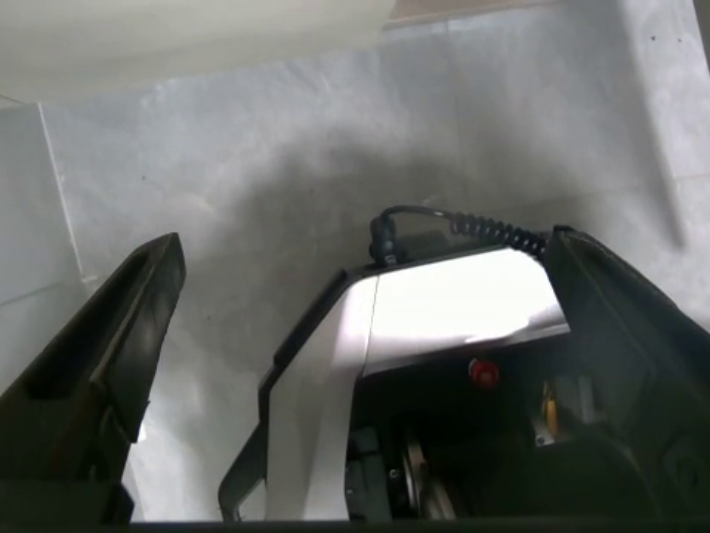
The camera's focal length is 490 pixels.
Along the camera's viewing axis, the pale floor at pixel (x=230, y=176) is 65.9 centimeters out.
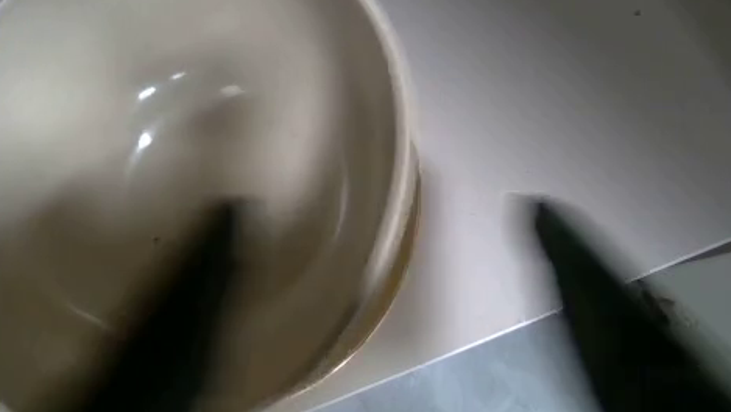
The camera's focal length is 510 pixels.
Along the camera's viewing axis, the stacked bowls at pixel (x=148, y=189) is 16.7 centimeters out.
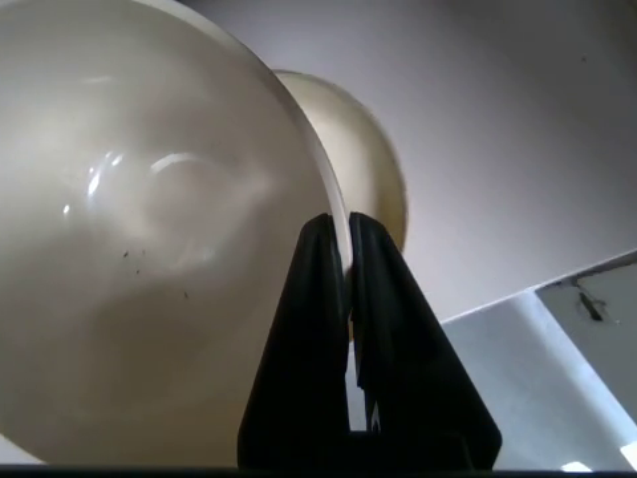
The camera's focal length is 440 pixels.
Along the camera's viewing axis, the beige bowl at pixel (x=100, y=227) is 17.2 centimeters out.
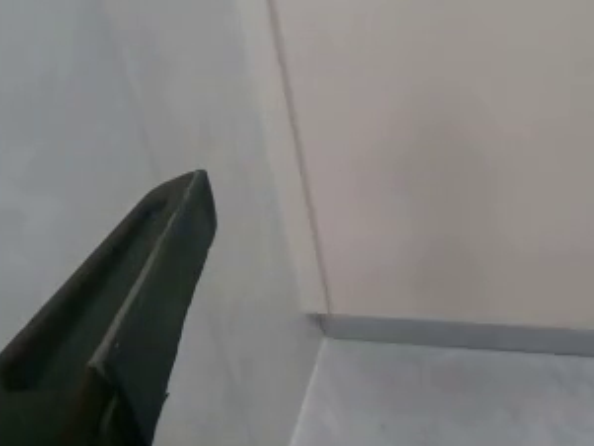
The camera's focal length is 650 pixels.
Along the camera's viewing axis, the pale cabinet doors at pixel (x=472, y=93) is 65.4 centimeters out.
